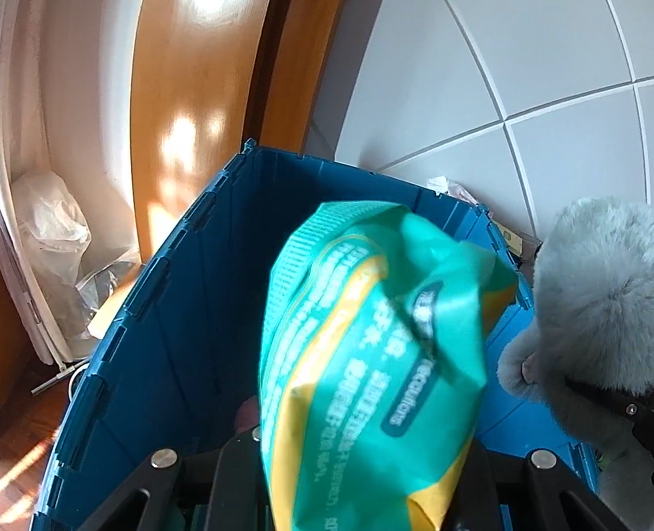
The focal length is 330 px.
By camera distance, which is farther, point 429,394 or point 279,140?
point 279,140

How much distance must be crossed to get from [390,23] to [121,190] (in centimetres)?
90.7

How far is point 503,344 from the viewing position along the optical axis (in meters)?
0.36

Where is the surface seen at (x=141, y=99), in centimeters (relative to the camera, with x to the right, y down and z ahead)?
(-40.9, -36.7, 57.9)

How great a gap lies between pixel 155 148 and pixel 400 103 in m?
0.56

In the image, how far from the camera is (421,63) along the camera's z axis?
60.7cm

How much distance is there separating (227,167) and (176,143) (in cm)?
34.4

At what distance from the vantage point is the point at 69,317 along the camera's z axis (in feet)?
3.37

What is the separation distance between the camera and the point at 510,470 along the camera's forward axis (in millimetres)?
63

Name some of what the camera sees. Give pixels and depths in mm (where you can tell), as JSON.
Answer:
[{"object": "blue plastic crate", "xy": [179, 330], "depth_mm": 282}, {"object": "plush toy", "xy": [617, 298]}, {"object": "clear plastic bag", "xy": [59, 255]}]

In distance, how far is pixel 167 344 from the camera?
0.850 feet

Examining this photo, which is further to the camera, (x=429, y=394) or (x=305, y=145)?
(x=305, y=145)

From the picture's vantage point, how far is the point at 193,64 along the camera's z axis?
52.9cm

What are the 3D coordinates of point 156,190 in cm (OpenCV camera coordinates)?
(-41.6, -18.7, 72.2)

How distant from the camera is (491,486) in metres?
0.06

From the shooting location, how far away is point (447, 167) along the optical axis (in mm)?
747

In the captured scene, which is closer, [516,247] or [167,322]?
[167,322]

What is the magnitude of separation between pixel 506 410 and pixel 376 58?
69.6 cm
